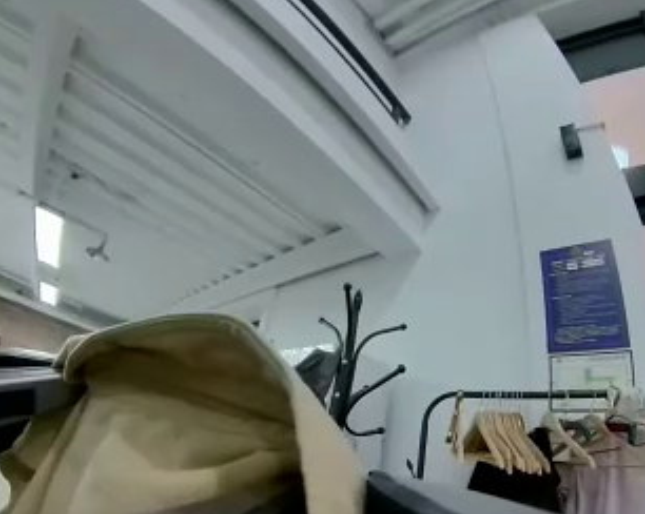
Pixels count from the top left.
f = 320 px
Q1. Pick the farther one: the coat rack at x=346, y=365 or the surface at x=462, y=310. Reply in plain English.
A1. Of the coat rack at x=346, y=365 and the surface at x=462, y=310, the one sitting further away is the surface at x=462, y=310.

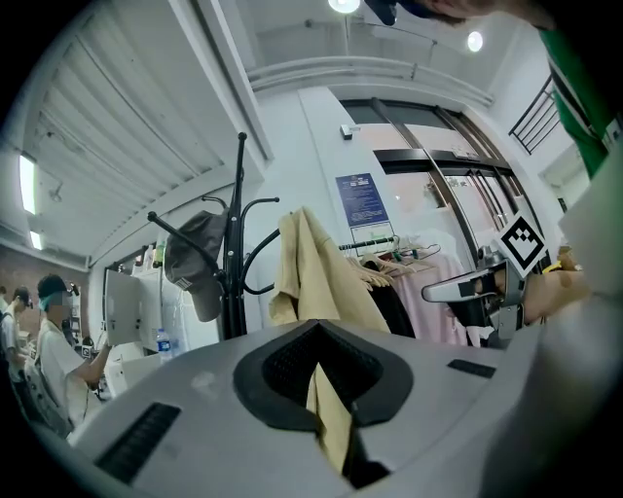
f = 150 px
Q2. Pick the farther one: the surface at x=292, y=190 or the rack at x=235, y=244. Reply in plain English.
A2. Of the surface at x=292, y=190 and the rack at x=235, y=244, the one sitting further away is the surface at x=292, y=190.

